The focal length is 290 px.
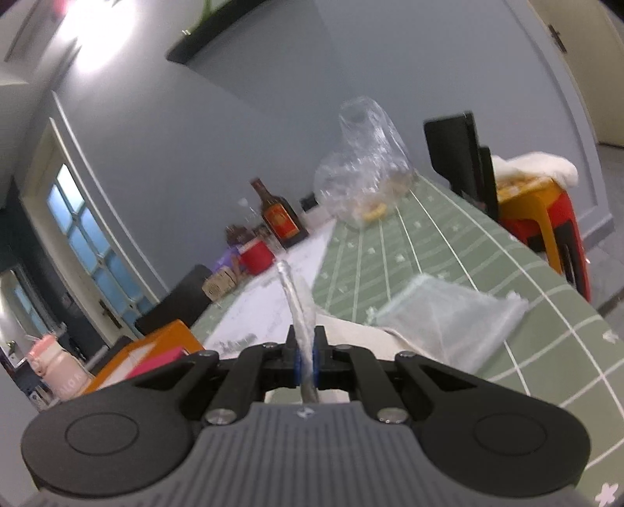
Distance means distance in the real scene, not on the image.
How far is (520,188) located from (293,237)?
0.695 meters

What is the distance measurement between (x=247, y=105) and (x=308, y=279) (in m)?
0.737

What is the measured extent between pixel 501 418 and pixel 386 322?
0.824ft

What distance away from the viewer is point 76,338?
70.27 inches

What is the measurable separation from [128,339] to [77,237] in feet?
4.652

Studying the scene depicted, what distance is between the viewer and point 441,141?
611 millimetres

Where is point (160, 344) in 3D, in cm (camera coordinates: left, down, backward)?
(18.9, 10.4, -33.2)

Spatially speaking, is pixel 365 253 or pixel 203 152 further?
pixel 203 152

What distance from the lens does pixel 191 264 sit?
4.088 feet

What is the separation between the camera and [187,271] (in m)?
1.267

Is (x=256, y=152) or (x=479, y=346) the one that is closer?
(x=479, y=346)

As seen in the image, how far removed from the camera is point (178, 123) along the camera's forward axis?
1.002 meters

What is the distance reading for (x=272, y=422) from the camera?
55 millimetres

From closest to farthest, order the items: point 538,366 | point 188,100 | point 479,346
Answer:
point 538,366, point 479,346, point 188,100

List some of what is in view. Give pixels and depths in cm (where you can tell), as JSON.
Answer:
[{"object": "green checked tablecloth", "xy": [429, 242], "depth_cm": 39.3}, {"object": "cream cloth", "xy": [351, 339]}]

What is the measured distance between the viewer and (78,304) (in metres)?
1.560

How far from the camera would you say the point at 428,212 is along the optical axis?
1.580 feet

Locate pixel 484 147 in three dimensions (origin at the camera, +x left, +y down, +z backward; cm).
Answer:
(-32.5, -21.4, -43.7)
